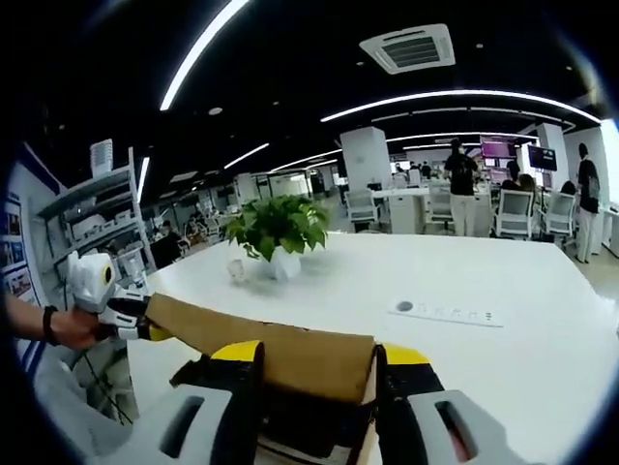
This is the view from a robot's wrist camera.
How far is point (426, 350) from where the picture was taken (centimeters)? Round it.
31 cm
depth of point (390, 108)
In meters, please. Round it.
3.81 m
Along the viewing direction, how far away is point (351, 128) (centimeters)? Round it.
496 cm
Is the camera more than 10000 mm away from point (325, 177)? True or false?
false
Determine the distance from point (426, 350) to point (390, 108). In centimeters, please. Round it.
520 cm
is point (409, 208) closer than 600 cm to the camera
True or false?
true
